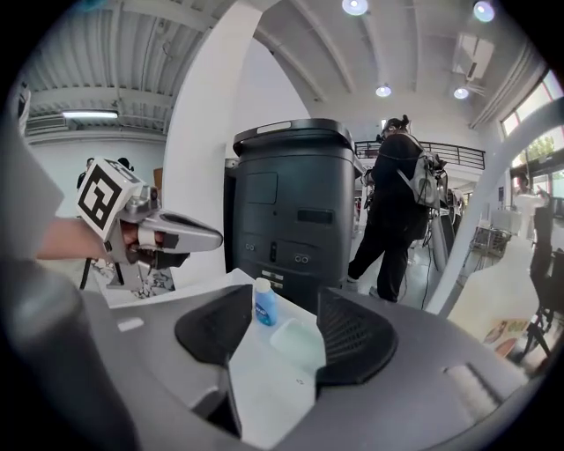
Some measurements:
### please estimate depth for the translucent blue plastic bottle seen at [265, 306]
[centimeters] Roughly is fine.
24 cm

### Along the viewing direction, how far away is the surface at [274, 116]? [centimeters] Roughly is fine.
174 cm

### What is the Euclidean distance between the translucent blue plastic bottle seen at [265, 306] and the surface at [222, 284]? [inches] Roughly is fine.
8 in

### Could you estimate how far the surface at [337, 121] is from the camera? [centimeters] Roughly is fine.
35 cm

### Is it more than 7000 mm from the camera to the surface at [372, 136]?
no

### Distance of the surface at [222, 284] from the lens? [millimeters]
370 mm

